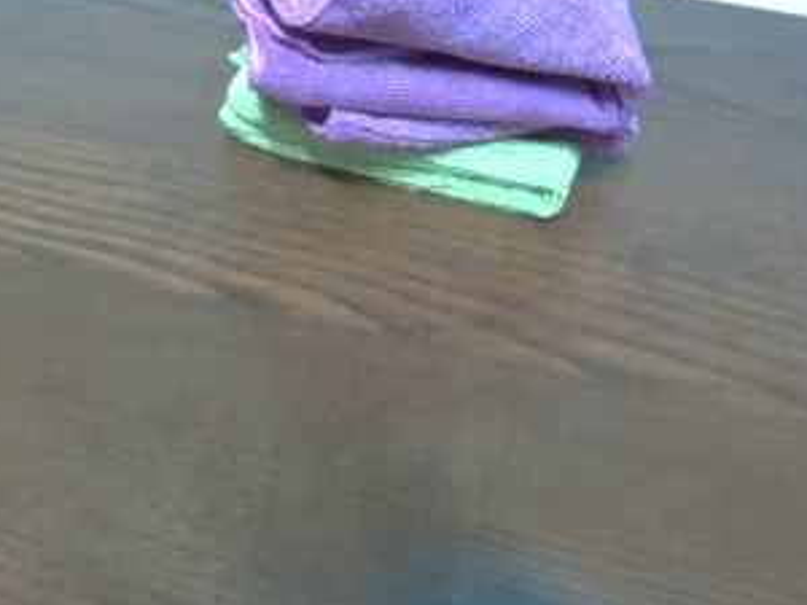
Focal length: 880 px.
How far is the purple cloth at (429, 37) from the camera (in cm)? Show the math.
Real size ≈ 14.2 cm
Opposite edges: (248, 37), (636, 37)
Apparent size = 636 − 248 = 388 px
Depth = focal length × real size / apparent size = 880 × 14.2 / 388 = 32.2 cm
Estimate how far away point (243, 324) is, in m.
0.31
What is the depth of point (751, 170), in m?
0.40
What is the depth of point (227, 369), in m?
0.30
